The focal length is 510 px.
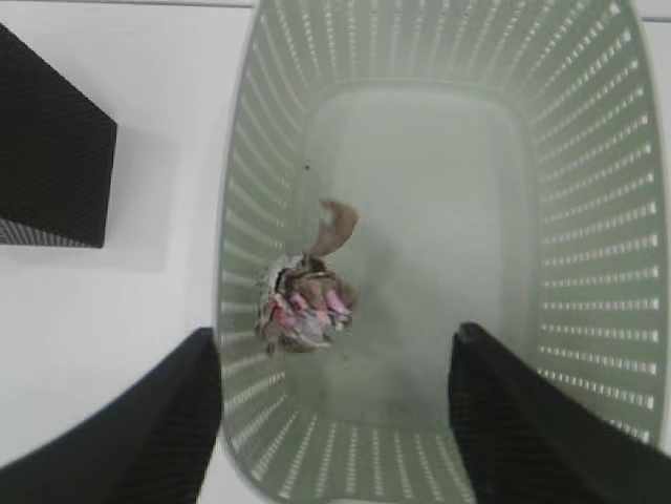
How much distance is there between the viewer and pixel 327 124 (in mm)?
285

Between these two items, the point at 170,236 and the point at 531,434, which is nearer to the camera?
the point at 531,434

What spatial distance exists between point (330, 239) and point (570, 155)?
0.402 feet

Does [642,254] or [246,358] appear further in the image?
[246,358]

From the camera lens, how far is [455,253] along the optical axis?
270 mm

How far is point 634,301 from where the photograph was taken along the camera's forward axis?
7.46 inches

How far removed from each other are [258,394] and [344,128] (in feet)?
0.482

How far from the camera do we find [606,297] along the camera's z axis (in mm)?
207

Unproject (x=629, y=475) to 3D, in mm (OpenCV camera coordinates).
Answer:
(36, 30, 64)

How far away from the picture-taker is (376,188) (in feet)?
0.912

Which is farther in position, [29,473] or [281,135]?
[281,135]

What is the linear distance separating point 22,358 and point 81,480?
0.247 meters

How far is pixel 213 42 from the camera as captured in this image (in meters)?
0.298

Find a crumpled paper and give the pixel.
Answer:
[304,306]

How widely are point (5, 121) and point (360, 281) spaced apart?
0.172m

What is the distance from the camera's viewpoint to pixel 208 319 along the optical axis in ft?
0.888

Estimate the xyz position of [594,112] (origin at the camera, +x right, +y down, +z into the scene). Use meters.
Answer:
(0.108, -0.050, 0.218)

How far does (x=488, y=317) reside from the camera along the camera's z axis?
26.3 cm
